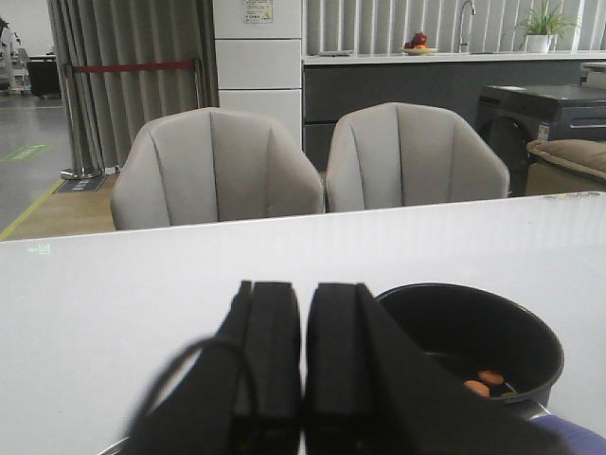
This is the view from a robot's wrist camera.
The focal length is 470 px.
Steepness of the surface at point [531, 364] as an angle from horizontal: 85 degrees
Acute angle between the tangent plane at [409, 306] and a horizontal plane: 84 degrees
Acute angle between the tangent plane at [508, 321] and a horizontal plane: 82 degrees
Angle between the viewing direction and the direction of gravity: 67 degrees
